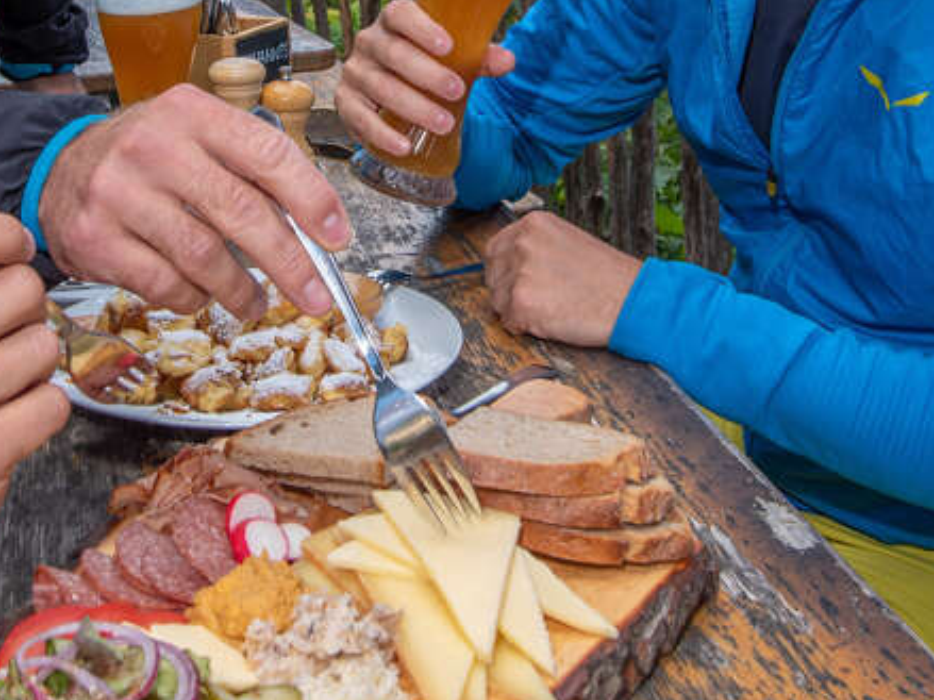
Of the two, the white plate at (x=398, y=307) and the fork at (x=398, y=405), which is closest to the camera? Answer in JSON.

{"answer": "fork"}

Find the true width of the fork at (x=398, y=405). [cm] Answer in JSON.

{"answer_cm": 2.4}

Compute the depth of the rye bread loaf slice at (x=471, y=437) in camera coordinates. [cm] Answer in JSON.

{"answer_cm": 58.9}

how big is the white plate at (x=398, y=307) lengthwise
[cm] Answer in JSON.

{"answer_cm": 24.0}

